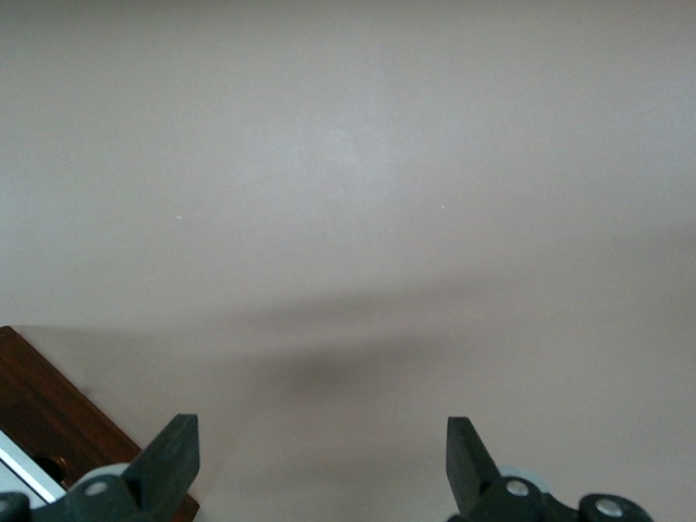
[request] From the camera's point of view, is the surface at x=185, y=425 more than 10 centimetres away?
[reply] yes
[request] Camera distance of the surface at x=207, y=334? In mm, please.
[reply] Maybe 555 millimetres.
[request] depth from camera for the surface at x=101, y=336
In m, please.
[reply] Roughly 0.554 metres from the viewpoint.
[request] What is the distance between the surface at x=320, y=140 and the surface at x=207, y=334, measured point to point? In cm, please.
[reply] Just about 29.0 centimetres.
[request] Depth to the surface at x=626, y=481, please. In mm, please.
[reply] Depth: 598 millimetres.
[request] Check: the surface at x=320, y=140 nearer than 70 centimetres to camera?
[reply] yes
